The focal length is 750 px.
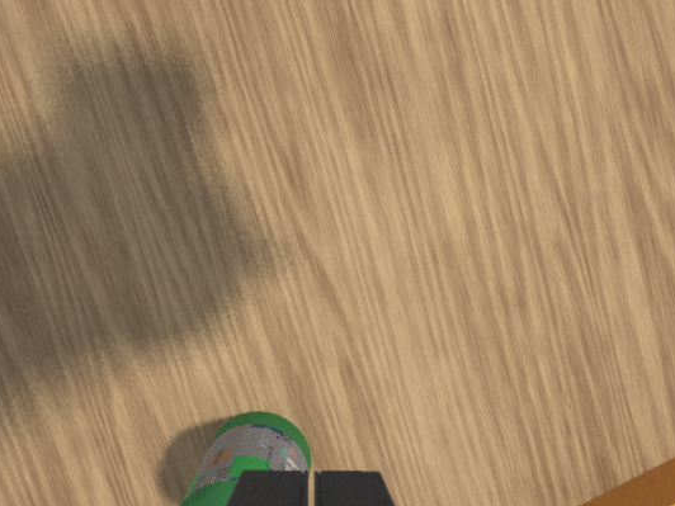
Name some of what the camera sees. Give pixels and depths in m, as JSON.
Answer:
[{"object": "bottle", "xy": [221, 472], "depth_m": 0.281}]

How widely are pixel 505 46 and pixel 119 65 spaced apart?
6.36 inches

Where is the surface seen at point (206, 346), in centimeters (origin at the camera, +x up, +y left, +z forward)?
(-4.3, 6.0, 33.6)

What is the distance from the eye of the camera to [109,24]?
31.3 cm

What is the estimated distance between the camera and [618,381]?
0.330m

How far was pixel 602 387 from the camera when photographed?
0.331 meters

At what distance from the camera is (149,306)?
1.094 ft

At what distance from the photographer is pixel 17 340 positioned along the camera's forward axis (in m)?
0.339

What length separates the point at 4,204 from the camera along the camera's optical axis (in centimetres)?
32.8

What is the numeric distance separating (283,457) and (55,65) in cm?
19.2

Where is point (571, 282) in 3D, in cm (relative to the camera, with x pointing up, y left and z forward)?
(-1.3, -10.1, 32.3)

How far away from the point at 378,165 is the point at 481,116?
0.047m

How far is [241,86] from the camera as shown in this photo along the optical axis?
31.5 cm

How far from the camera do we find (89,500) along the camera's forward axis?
0.351 metres

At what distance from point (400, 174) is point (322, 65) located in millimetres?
56
